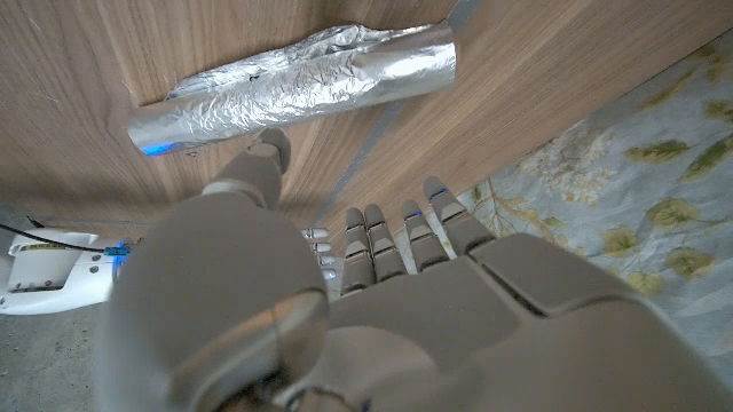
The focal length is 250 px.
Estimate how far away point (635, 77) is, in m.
0.288
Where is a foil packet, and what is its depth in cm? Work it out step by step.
Pixel: (300, 84)
Edges: (133, 117), (452, 43)
Size in pixels = sqrt((452 - 133)^2 + (117 - 43)^2) = 327 px
Physical size ≈ 29.2 cm
Depth = focal length * physical size / size in pixels = 250 * 29.2 / 327 = 22.3 cm
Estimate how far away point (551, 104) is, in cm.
31.7
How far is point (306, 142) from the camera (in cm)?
33.2
